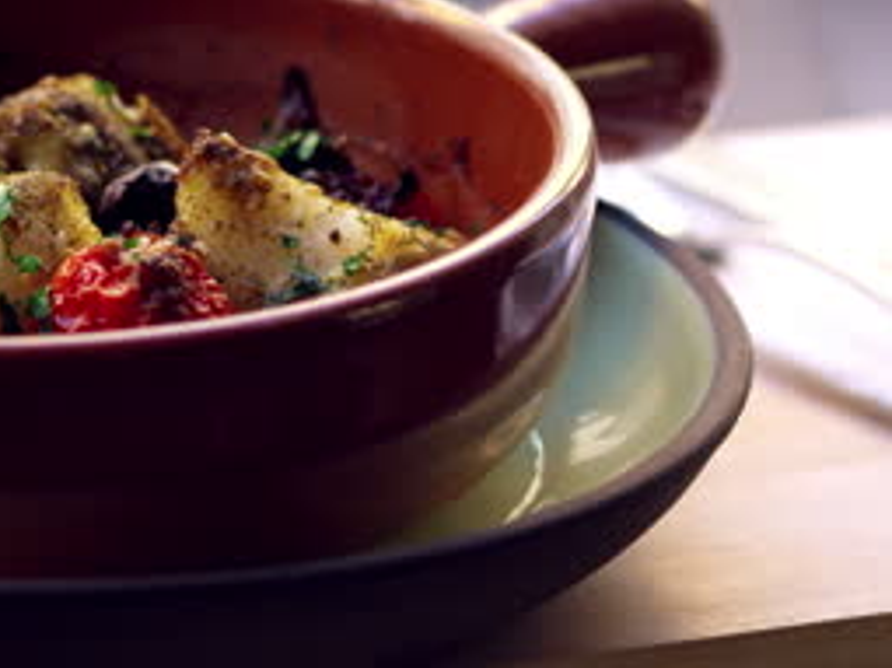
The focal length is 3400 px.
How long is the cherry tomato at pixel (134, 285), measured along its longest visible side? 2.3cm.
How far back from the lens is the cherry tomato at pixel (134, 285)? 47.2cm.
